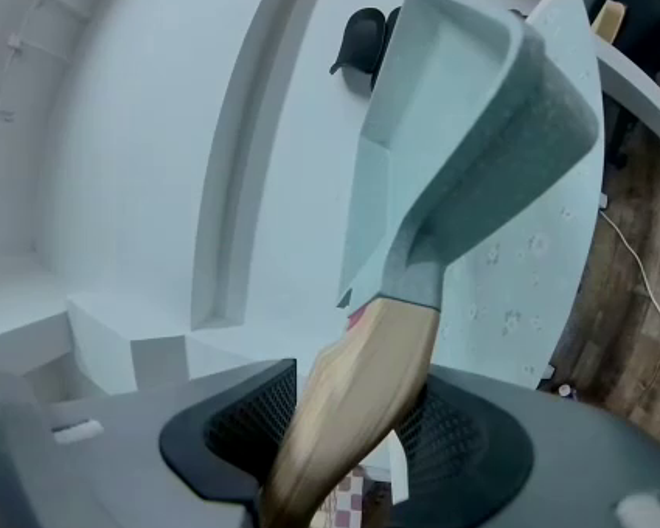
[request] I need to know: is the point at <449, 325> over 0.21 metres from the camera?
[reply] Yes.
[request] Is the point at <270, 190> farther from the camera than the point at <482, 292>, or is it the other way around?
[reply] I'd go with the point at <270, 190>.
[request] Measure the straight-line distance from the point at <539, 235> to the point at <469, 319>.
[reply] Just about 0.121 metres.
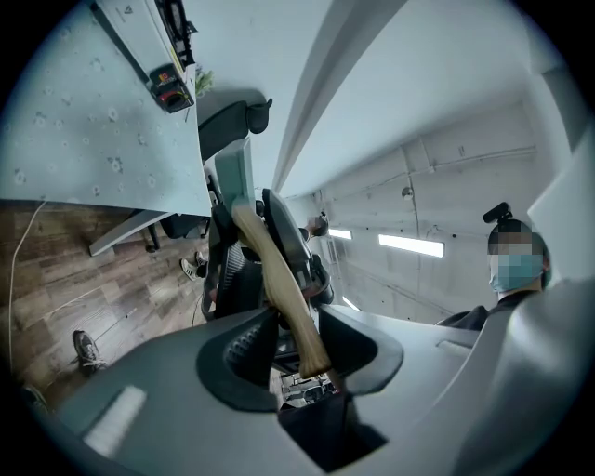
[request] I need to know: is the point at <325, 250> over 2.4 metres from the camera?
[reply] Yes.
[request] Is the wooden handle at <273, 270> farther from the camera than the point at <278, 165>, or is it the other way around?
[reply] I'd go with the point at <278, 165>.
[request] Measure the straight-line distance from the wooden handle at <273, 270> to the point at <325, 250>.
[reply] Just about 4.767 metres.
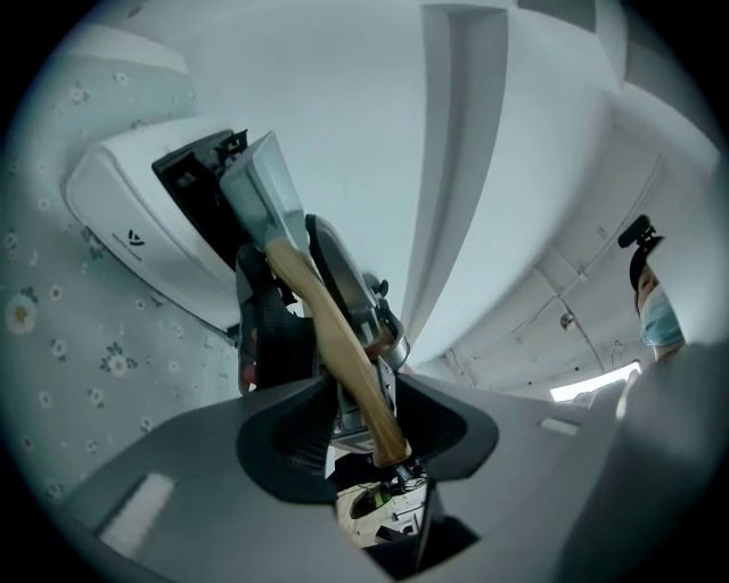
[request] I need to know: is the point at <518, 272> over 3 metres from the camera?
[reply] No.
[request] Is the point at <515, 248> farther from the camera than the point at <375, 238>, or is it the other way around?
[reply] I'd go with the point at <515, 248>.
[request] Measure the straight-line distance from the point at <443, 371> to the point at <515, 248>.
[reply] Just about 3.751 metres.
